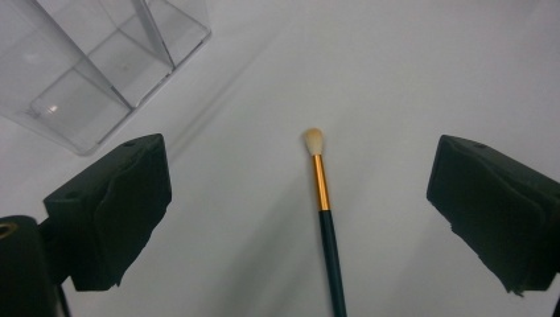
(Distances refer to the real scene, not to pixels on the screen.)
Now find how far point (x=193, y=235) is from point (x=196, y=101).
about 9.1 cm
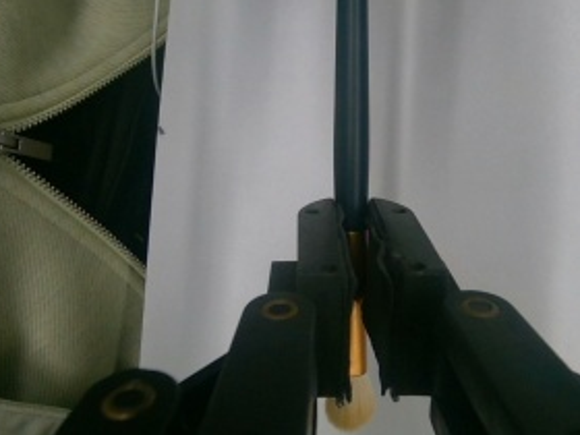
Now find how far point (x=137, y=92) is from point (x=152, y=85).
about 0.8 cm
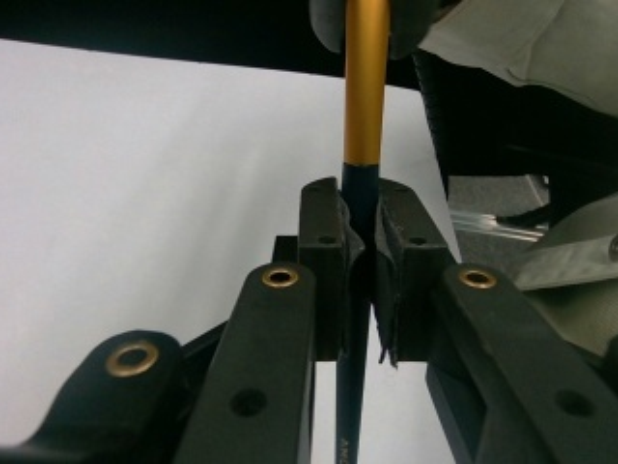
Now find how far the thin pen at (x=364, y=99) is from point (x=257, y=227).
about 19.7 cm
